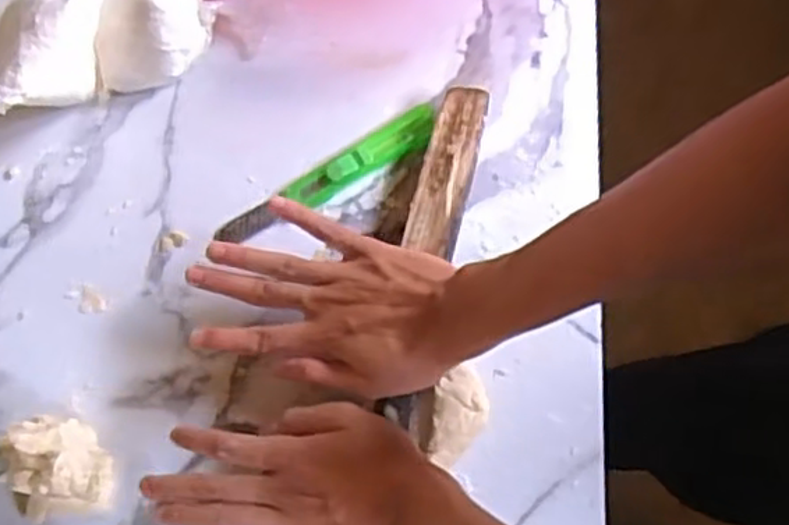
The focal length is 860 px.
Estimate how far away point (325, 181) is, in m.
0.622
